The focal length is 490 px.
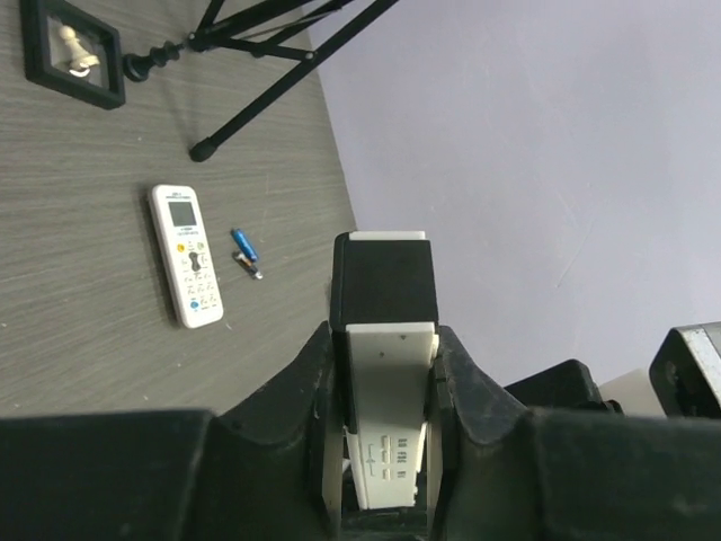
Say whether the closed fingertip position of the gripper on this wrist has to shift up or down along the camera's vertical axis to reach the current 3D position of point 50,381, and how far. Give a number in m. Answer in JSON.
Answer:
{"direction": "down", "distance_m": 0.059}

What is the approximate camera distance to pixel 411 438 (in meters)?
0.144

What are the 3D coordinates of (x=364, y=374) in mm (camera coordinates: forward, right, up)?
(119, 1, -25)

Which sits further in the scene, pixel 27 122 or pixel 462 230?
pixel 462 230

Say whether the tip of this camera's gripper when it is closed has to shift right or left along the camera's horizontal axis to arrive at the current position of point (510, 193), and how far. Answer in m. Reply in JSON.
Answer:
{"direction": "right", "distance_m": 0.239}

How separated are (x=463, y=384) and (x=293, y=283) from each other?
563mm

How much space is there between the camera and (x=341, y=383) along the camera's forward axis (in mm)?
124

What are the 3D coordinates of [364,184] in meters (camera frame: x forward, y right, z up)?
(0.862, 0.008, 0.152)

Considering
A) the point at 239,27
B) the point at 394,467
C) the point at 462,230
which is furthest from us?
the point at 462,230

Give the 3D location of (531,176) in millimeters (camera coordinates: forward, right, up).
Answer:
(764, 274, 151)

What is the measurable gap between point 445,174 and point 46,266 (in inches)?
23.69

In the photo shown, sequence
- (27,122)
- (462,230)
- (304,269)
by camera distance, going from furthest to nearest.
(462,230)
(304,269)
(27,122)

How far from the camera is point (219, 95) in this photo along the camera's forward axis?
1.904ft

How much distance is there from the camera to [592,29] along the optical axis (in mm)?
694

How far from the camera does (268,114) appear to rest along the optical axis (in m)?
0.670

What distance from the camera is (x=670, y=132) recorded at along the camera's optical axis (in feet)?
2.233

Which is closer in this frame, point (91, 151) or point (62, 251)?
point (62, 251)

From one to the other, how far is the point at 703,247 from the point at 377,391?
0.766m

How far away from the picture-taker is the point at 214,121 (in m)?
0.563

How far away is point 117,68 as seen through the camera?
43.0 cm

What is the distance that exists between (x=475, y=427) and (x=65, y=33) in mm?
464

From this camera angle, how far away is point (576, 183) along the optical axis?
74.2 centimetres

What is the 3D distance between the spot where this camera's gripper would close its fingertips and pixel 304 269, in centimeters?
53.5

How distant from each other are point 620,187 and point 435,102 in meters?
0.322

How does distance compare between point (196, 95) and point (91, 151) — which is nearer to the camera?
point (91, 151)

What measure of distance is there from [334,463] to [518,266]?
742mm

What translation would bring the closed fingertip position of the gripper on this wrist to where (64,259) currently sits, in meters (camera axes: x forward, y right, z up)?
(0.227, -0.227, 0.027)
